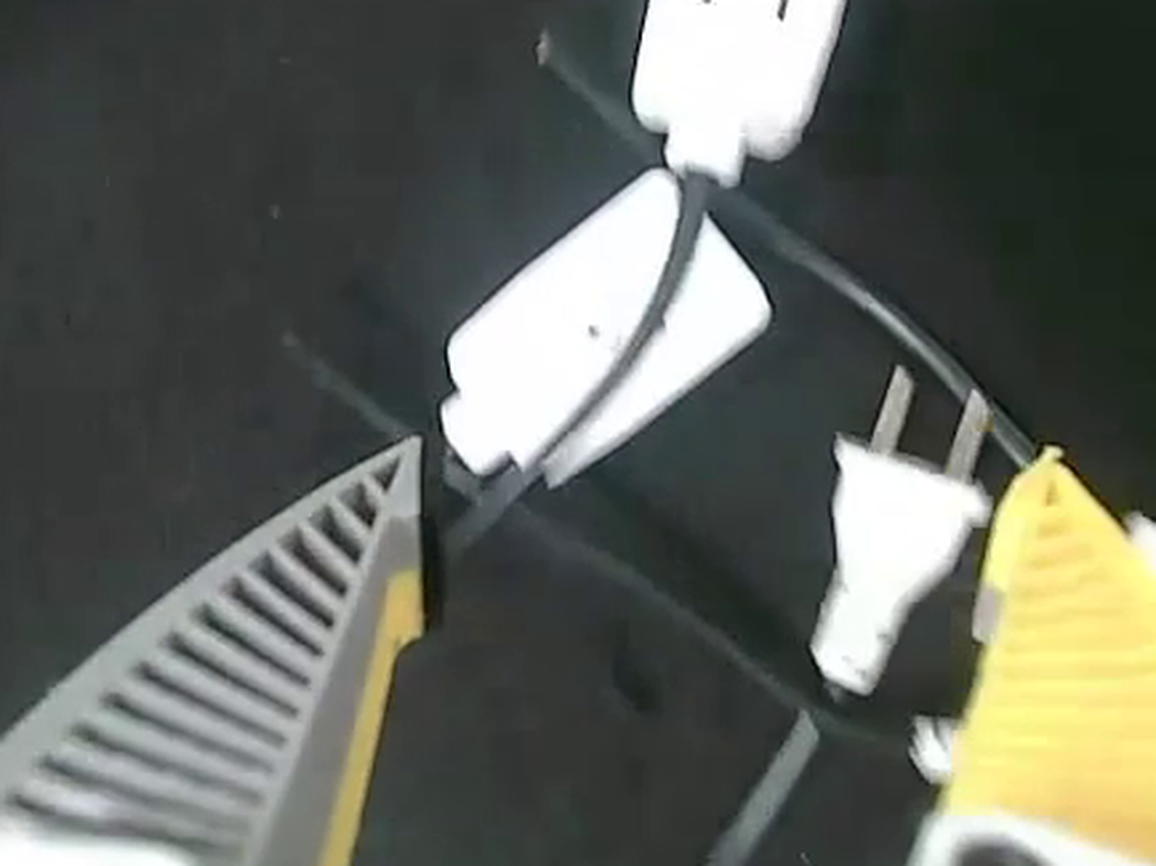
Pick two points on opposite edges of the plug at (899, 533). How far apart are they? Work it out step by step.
True size ≈ 2.1 cm
Edge pixels: (834, 526), (964, 540)
Size in pixels = √((964 - 834)² + (540 - 526)²) = 131 px
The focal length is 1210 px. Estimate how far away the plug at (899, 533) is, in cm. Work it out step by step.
Depth = focal length × true size / size in pixels = 1210 × 2.1 / 131 = 19.4 cm
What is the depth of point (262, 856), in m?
0.08
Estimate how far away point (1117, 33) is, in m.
0.21
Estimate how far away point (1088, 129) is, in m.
0.21
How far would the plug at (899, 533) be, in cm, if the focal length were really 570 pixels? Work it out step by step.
Depth = focal length × true size / size in pixels = 570 × 2.1 / 131 = 9.1 cm
